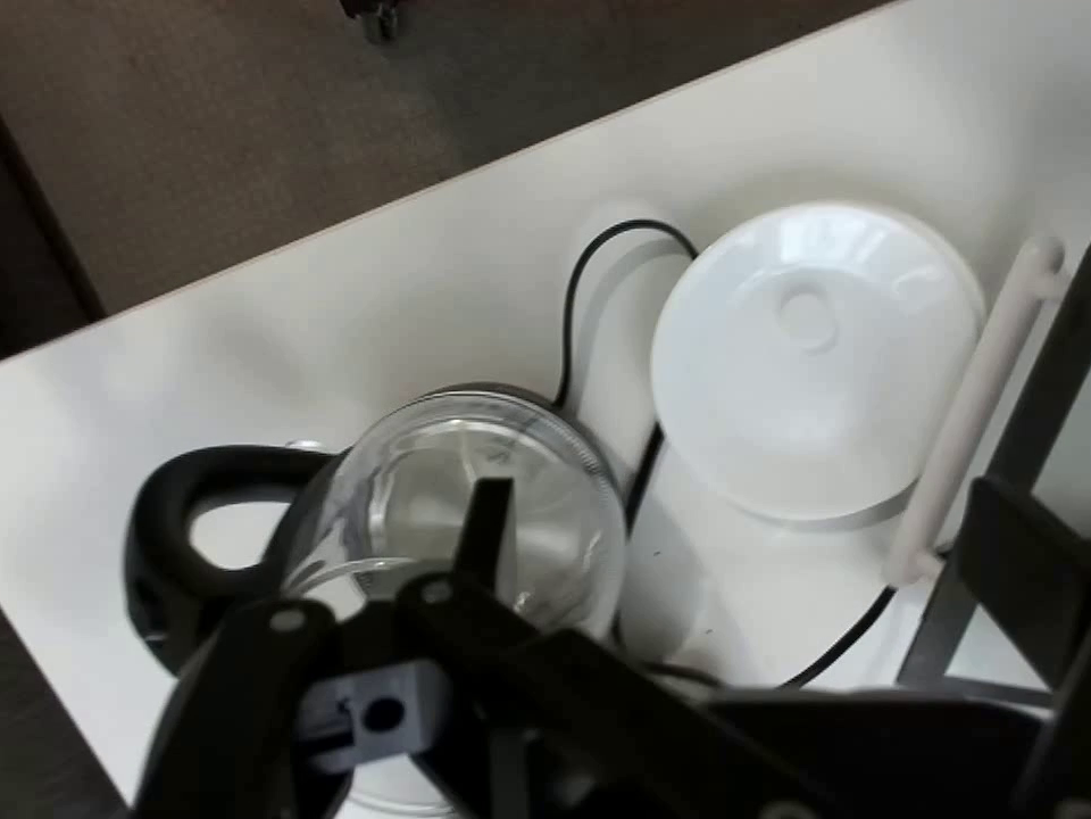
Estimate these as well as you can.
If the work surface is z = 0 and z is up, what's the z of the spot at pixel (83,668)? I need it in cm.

0.0

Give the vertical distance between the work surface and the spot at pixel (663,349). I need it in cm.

2.0

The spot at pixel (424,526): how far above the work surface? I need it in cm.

8.3

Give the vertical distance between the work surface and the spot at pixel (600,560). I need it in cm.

9.5

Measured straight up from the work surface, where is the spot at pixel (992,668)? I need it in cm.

5.1

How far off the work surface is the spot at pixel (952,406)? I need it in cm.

2.4

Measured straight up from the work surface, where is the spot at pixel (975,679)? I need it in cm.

5.3

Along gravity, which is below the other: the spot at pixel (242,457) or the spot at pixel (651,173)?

spot at pixel (651,173)

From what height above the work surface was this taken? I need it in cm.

45.5

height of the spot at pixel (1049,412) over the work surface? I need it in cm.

5.8

